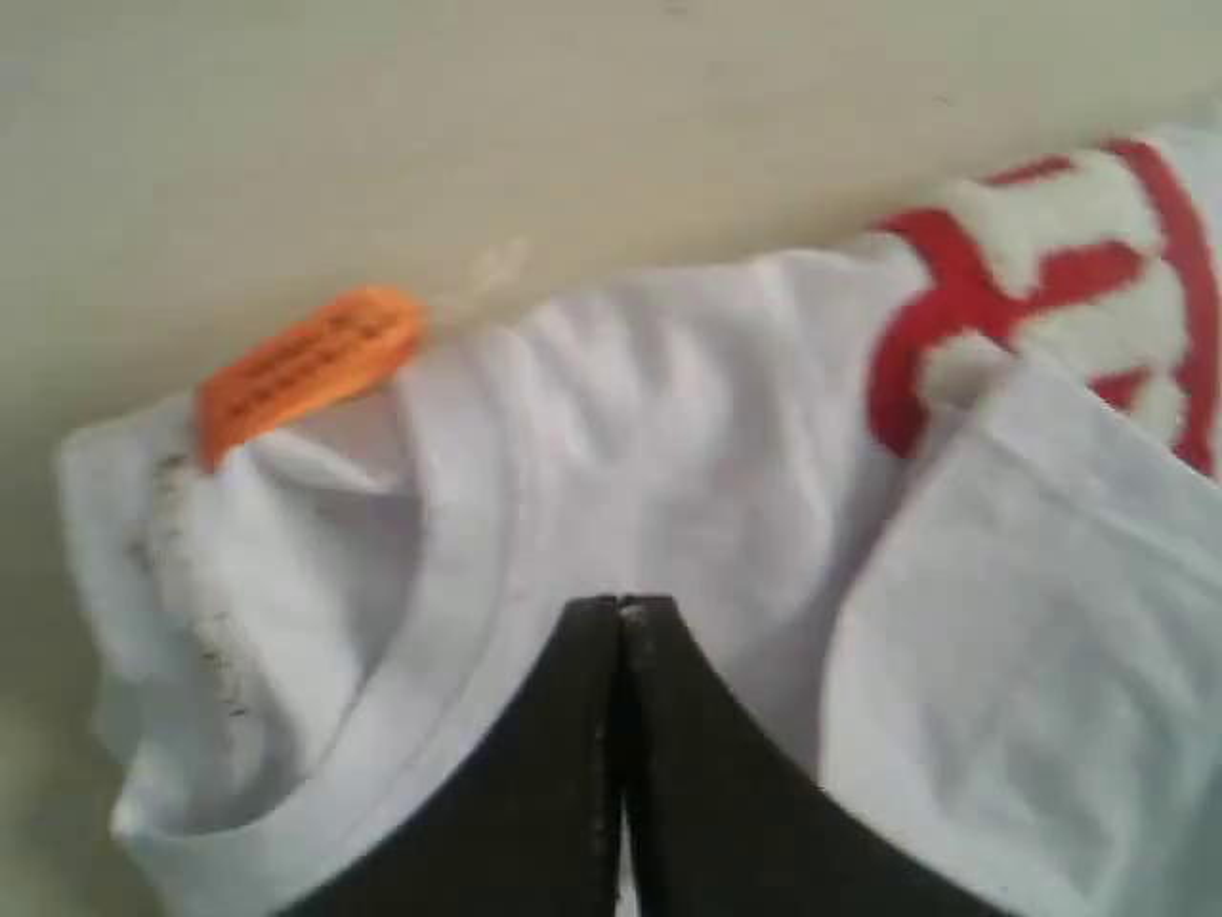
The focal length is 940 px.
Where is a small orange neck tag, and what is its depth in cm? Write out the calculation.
Position in the image: (308, 365)
Endpoints: (198, 428), (422, 306)
Span in pixels = √((422 − 198)² + (428 − 306)²) = 255 px
True span ≈ 4.8 cm
Distance = focal length × true span ÷ span in pixels = 940 × 4.8 ÷ 255 = 17.7 cm
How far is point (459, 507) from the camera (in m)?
0.19
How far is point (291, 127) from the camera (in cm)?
22.5
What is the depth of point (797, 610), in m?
0.21
